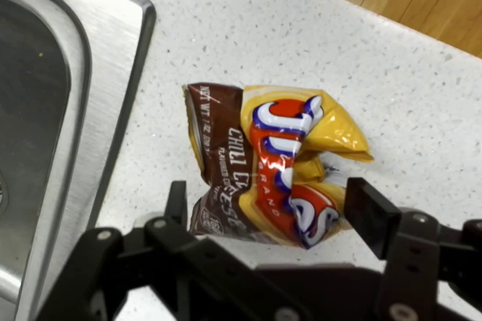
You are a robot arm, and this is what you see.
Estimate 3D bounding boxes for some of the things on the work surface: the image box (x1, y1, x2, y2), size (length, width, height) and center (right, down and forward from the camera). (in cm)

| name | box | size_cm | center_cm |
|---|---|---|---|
| chili cheese chip bag | [183, 83, 372, 248] | [9.5, 9.2, 6.7] | [1.6, 0.5, 19.2] |

